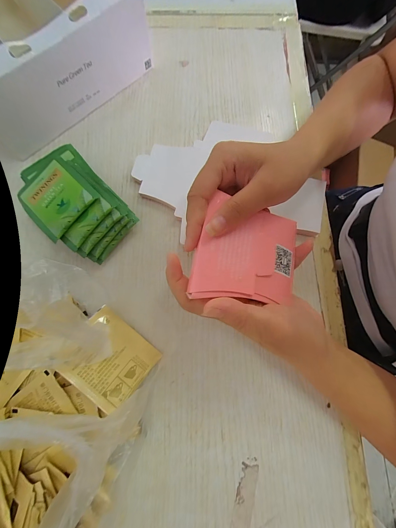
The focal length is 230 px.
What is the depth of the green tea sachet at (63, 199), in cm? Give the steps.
Edges: (76, 172), (32, 220)
Physical span ~ 6.6 cm
Apparent span = sqrt((76 - 32)**2 + (220 - 172)**2) = 65 px
Distance = focal length * physical span / apparent span = 230 * 6.6 / 65 = 23.4 cm
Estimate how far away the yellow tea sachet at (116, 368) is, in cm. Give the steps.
Edges: (135, 329), (80, 392)
Physical span ~ 7.6 cm
Apparent span = sqrt((135 - 80)**2 + (392 - 329)**2) = 84 px
Distance = focal length * physical span / apparent span = 230 * 7.6 / 84 = 20.8 cm
